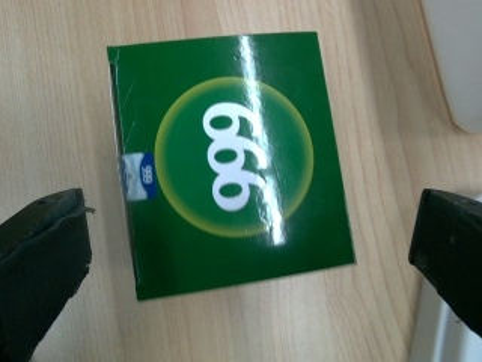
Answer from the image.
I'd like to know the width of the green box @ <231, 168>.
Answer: 7.3 cm
